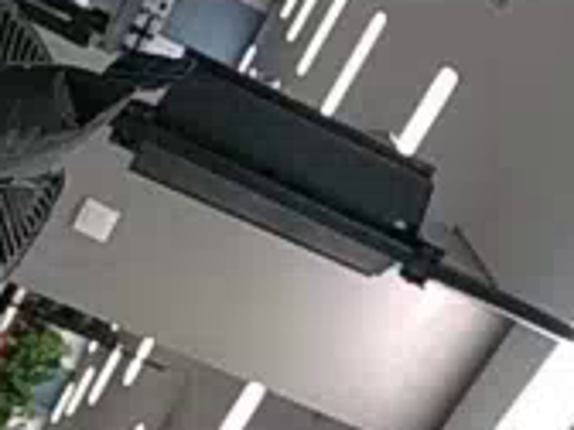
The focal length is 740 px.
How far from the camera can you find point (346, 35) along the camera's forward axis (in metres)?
7.232

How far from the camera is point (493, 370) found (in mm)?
2767

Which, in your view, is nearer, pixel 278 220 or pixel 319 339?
pixel 278 220

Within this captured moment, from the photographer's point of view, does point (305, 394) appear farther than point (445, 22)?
No

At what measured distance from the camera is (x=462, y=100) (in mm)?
4012

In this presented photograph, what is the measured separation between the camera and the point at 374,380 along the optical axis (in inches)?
111.26

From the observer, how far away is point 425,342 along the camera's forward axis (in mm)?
2775

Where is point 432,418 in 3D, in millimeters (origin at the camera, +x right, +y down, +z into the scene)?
(556, 771, 2915)

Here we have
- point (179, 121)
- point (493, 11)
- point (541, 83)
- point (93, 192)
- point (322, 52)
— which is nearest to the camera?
point (179, 121)

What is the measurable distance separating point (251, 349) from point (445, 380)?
2.453ft

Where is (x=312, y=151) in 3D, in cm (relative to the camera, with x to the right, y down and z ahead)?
(6.2, -15.5, 178.0)

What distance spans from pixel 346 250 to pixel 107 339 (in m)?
8.445

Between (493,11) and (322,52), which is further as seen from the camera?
(322,52)

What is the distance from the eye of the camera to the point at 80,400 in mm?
10435

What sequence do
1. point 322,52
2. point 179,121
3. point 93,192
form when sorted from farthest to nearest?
point 322,52 > point 93,192 > point 179,121

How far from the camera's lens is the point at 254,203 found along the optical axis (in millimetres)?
1800

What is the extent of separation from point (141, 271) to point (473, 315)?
120.4 cm

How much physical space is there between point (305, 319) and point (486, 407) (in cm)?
72.3

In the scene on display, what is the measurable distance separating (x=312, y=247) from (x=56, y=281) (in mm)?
1102

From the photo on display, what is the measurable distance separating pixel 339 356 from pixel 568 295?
0.835m

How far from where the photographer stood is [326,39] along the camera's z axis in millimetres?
8060

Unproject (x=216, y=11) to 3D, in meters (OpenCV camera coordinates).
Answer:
(-1.137, -3.313, 11.765)

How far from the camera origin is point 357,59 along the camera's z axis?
21.289 ft
